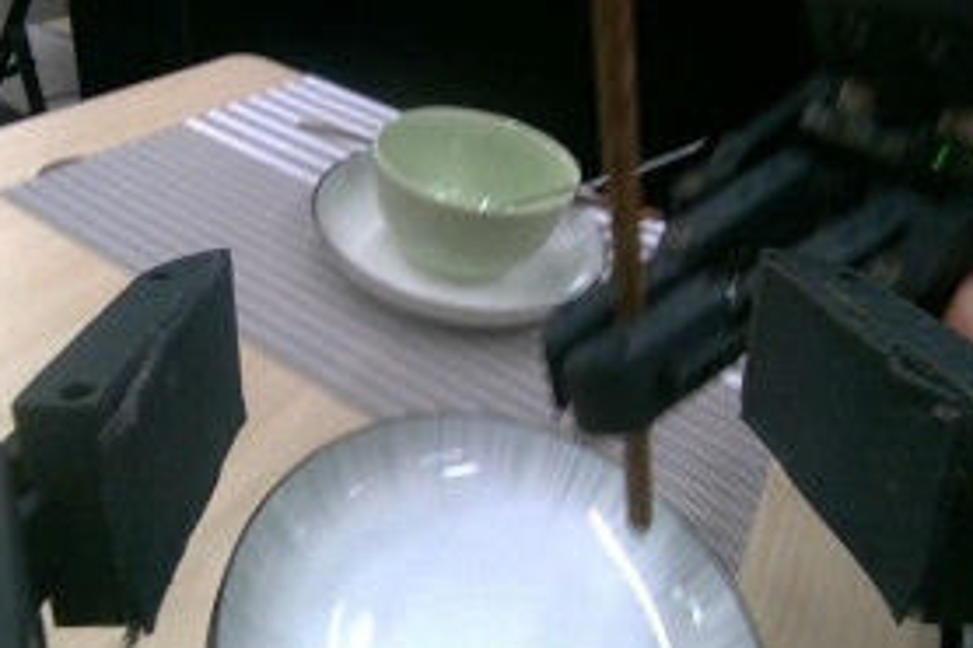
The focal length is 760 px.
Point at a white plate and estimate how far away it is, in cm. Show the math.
Position in the image: (442, 551)
Edges: (239, 541), (698, 541)
Size in the image = 698 - 239 = 459 px
True size ≈ 16.7 cm
Distance from the camera = focal length × true size / size in the image = 760 × 16.7 / 459 = 27.7 cm
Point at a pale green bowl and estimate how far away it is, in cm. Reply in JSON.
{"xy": [474, 173], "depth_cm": 49.0}
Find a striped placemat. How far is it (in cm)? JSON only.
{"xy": [204, 187], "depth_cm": 50.1}
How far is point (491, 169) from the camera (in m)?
0.488
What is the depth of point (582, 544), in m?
0.299
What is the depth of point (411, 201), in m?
0.406
